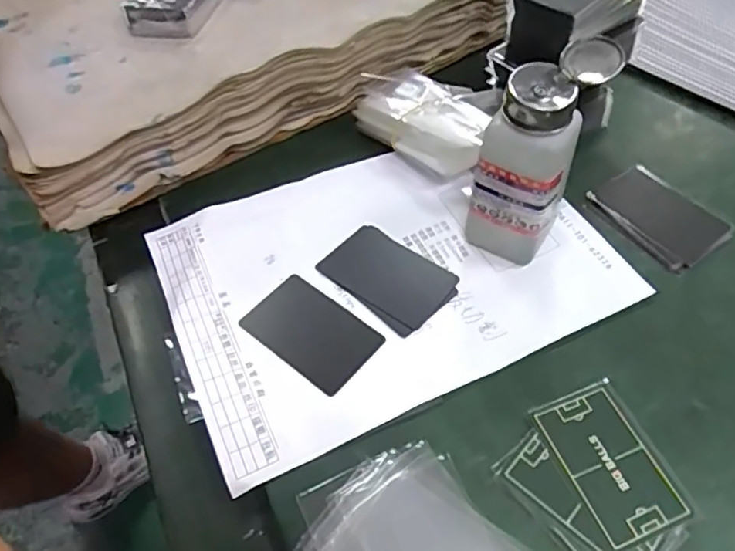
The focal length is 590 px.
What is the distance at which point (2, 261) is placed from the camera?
4.966 feet

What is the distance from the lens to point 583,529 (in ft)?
1.000

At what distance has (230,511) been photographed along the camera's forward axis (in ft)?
1.104

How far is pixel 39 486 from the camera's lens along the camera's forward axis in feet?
2.860

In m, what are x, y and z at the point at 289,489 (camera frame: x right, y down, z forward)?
(-0.042, 0.118, 0.327)

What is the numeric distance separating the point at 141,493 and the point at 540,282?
0.967 m

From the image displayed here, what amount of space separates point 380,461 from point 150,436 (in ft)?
0.481

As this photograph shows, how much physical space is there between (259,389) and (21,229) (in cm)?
147.0

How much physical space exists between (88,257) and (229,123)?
1175mm

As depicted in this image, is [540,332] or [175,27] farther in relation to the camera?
[175,27]

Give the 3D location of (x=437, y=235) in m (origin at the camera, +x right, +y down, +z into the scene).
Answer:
(0.052, -0.029, 0.434)

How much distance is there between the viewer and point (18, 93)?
0.452 meters

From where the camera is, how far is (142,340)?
15.82 inches

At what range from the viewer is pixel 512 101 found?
13.47 inches

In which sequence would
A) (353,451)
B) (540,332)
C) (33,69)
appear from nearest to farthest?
(353,451) < (540,332) < (33,69)

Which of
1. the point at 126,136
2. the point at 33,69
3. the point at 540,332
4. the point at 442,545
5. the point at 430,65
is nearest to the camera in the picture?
the point at 442,545

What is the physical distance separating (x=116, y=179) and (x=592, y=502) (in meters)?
0.384

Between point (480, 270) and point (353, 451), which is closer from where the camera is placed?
point (353, 451)

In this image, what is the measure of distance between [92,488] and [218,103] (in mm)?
848

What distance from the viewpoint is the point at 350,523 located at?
1.008 ft

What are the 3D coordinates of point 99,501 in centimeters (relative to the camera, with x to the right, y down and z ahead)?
(-47.1, 39.9, 105.9)

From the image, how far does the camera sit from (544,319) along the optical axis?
38.6 centimetres

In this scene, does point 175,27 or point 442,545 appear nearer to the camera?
point 442,545
